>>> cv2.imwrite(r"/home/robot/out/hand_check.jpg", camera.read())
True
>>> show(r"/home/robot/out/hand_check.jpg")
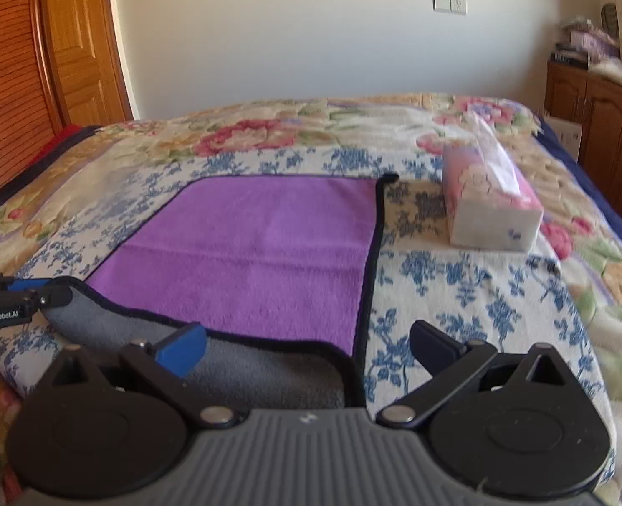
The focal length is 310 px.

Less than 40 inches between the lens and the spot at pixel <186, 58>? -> No
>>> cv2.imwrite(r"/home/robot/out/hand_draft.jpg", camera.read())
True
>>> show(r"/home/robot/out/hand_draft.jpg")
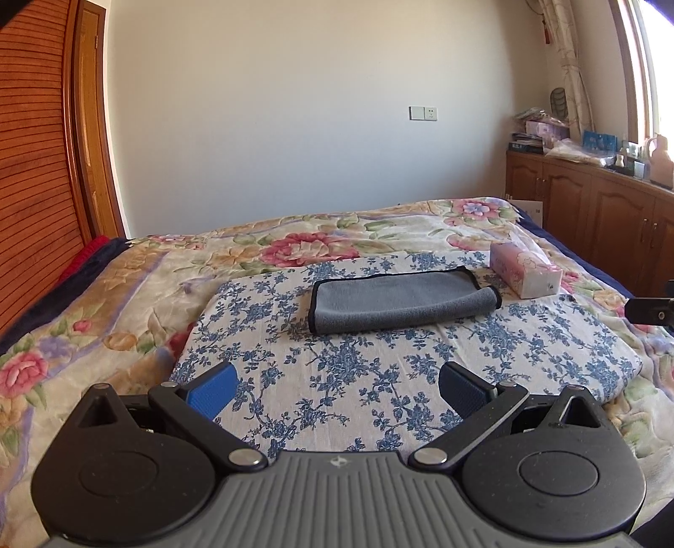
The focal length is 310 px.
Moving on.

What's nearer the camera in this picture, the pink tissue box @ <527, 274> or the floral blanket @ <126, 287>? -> pink tissue box
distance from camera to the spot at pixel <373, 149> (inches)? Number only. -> 64.5
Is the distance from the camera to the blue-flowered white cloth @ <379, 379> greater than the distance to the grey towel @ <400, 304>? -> No
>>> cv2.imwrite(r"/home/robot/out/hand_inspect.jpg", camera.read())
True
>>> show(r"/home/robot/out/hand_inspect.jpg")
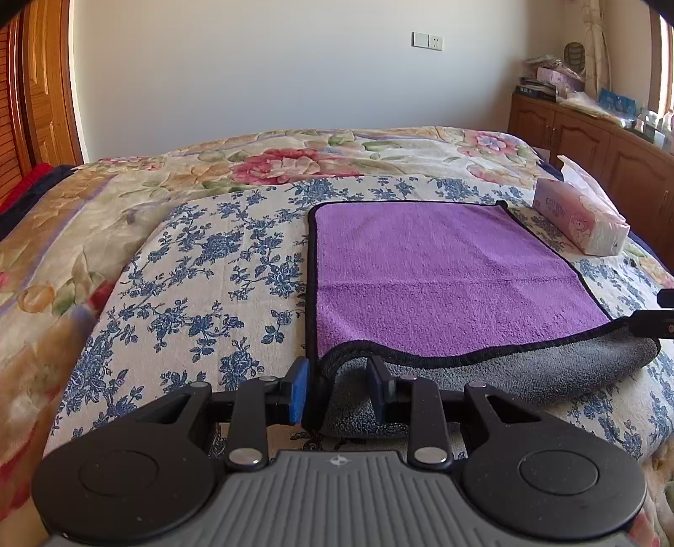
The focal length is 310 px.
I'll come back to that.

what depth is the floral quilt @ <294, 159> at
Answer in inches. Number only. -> 25.0
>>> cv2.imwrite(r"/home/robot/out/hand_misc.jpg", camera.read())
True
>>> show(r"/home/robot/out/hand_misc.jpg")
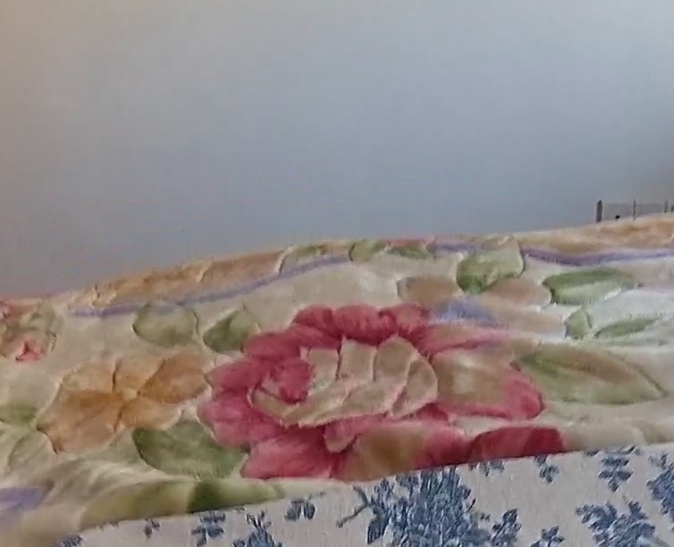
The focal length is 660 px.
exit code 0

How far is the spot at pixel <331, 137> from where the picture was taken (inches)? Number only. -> 56.9
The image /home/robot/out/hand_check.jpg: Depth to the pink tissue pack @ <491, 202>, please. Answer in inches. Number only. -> 9.3
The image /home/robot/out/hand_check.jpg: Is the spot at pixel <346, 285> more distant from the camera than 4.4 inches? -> Yes
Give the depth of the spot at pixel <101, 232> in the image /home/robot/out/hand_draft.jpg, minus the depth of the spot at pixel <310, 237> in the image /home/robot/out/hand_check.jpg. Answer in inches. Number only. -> 19.9
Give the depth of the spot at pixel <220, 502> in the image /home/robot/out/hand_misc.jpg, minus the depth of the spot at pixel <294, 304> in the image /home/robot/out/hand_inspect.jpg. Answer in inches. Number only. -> 4.7
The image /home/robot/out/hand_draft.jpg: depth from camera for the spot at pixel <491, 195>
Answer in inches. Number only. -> 70.7
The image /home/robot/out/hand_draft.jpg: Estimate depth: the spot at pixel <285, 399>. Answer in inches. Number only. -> 13.0
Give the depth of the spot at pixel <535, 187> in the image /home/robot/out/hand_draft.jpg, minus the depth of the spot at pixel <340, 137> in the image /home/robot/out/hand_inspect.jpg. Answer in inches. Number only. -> 27.9
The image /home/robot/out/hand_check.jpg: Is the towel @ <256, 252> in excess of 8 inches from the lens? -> Yes
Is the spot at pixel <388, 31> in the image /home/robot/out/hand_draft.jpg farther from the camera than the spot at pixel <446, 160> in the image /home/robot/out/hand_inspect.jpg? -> Yes
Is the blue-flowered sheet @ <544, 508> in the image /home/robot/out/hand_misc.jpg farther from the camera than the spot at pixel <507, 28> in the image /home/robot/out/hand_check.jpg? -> No
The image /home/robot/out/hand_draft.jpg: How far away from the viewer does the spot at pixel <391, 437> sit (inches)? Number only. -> 10.8
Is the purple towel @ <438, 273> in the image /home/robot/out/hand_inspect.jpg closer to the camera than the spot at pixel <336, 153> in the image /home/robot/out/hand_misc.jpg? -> Yes
